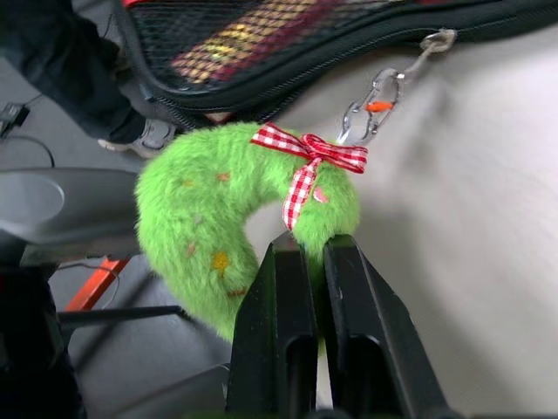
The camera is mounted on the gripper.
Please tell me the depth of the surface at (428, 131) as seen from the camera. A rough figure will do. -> I'd estimate 14 cm.
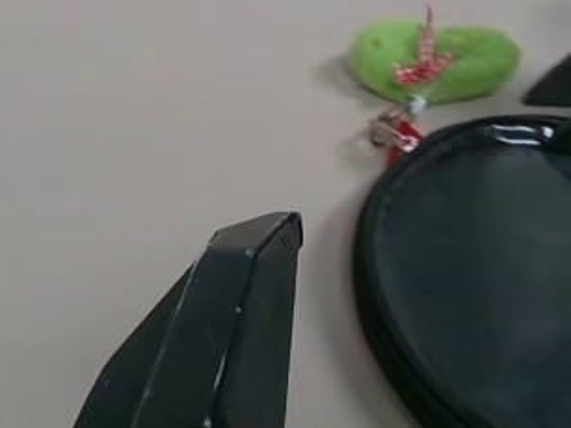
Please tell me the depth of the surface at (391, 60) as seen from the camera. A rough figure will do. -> I'd estimate 32 cm.
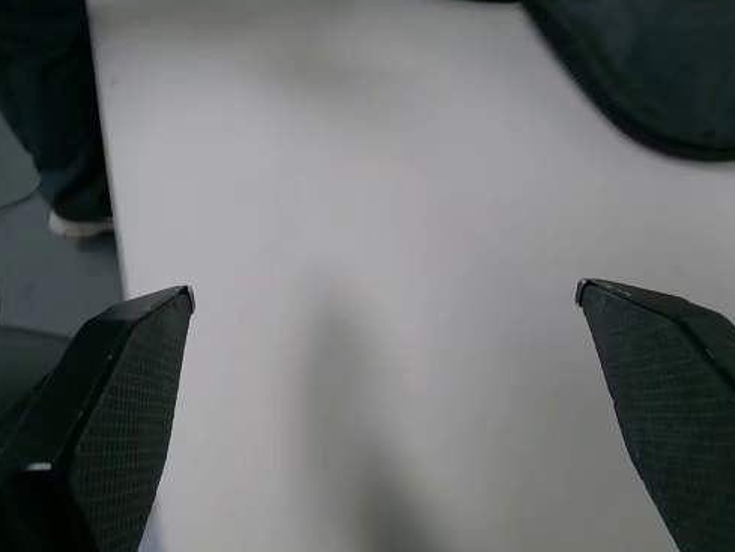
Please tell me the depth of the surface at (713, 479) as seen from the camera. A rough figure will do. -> I'd estimate 7 cm.
